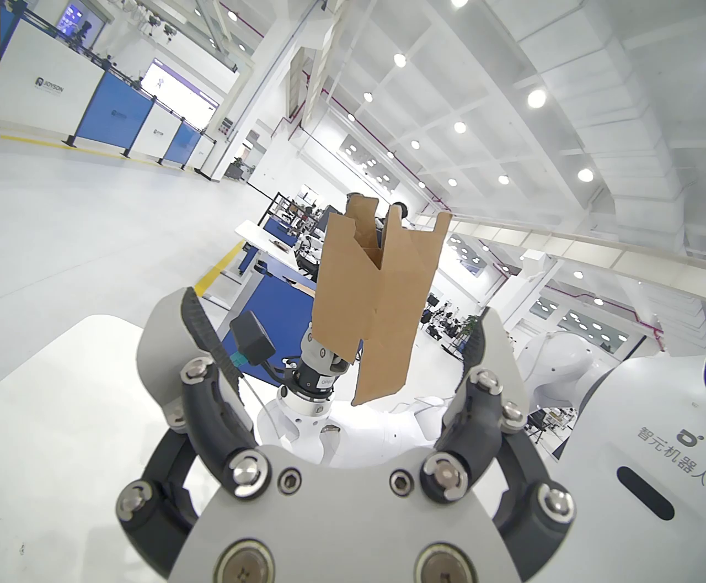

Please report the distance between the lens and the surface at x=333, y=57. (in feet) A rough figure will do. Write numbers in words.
Seventeen feet.

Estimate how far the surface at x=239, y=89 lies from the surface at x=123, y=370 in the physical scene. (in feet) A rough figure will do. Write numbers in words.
Twenty-one feet.

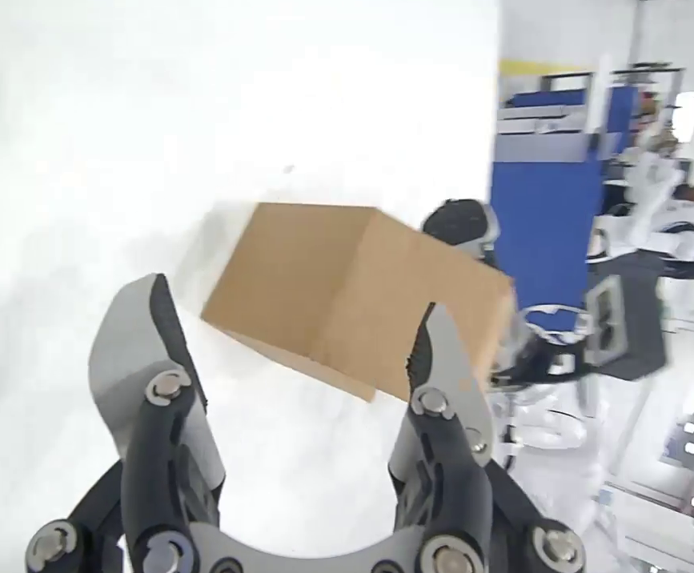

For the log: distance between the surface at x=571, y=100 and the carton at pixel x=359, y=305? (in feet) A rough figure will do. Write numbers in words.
Ten feet.

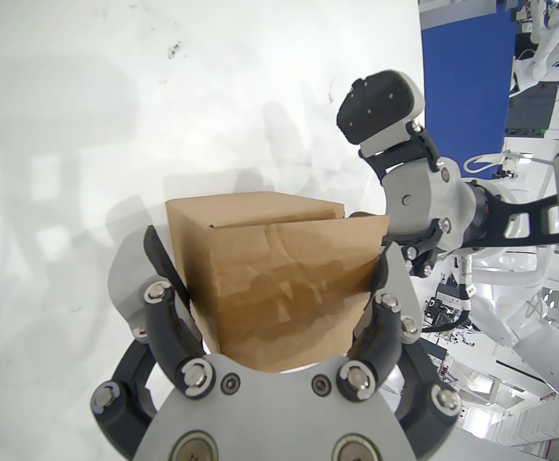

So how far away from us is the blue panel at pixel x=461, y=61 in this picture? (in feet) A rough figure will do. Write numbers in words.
Two feet.

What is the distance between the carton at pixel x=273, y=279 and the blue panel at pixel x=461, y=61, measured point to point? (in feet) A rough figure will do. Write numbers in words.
Three feet.

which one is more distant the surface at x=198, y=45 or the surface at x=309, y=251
The surface at x=198, y=45.

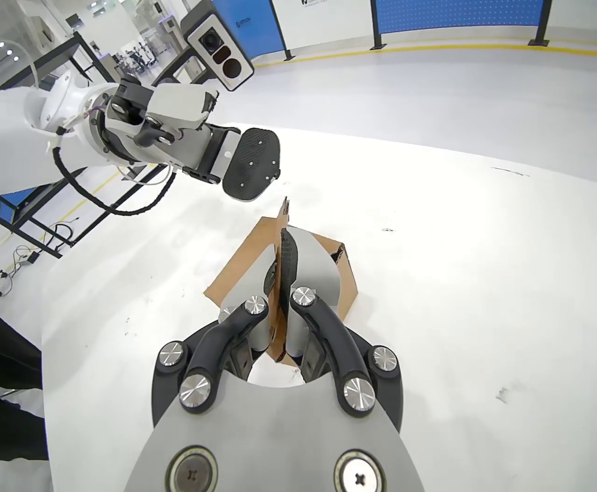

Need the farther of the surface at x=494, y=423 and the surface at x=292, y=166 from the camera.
The surface at x=292, y=166.

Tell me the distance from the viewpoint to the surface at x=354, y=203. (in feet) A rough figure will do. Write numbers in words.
One foot.

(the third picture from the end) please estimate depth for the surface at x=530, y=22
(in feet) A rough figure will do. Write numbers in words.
Ten feet.

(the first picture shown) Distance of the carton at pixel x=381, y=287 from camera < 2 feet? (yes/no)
Yes.

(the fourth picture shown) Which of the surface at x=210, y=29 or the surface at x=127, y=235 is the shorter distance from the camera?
The surface at x=210, y=29.

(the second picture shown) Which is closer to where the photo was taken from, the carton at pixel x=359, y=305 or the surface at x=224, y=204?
The carton at pixel x=359, y=305.

